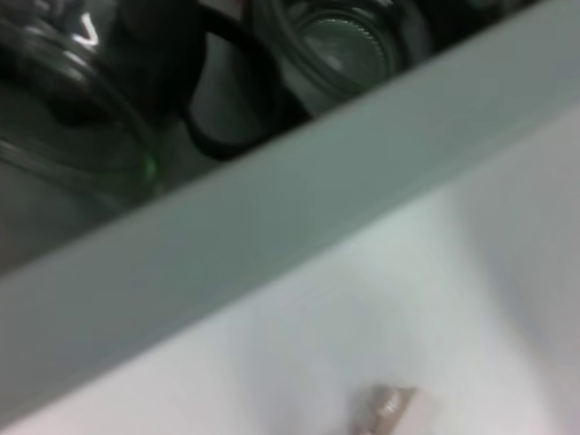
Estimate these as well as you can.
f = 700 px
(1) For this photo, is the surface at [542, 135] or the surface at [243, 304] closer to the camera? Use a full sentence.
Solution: Of the surface at [542, 135] and the surface at [243, 304], nearest the camera position is the surface at [243, 304].
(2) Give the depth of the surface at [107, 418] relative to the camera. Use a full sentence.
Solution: The camera sees the surface at [107, 418] at a depth of 0.195 metres.
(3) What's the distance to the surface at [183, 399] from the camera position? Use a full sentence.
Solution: From the viewpoint of this photo, the surface at [183, 399] is 0.201 metres away.
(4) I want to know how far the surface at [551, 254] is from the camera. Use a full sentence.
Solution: The picture puts the surface at [551, 254] at a depth of 0.245 metres.
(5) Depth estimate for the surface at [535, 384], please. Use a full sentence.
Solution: Seen from the camera, the surface at [535, 384] lies at a depth of 0.232 metres.
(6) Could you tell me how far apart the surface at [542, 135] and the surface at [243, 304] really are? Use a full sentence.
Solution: The straight-line distance between the surface at [542, 135] and the surface at [243, 304] is 0.127 metres.
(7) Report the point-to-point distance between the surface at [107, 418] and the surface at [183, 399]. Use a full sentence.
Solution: In the real scene, the surface at [107, 418] and the surface at [183, 399] are separated by 0.022 metres, point to point.
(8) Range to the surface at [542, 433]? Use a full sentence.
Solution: The surface at [542, 433] is at a depth of 0.228 metres.
